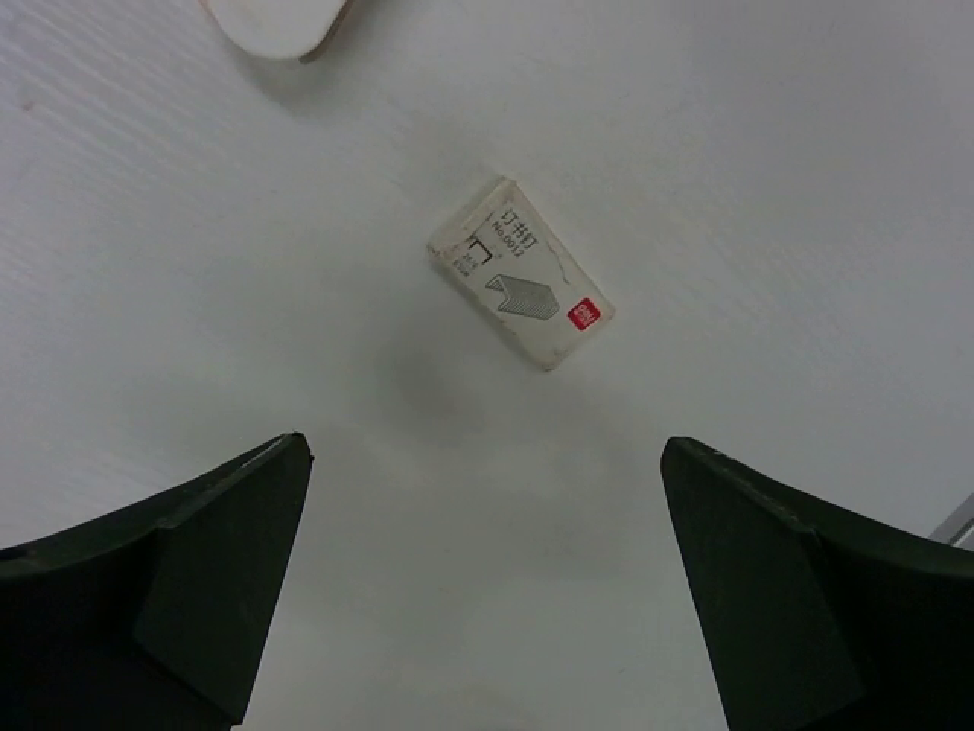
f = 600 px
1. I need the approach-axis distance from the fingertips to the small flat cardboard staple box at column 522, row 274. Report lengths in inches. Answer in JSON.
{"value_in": 2.0}
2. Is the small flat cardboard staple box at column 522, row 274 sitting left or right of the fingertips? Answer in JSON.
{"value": "right"}
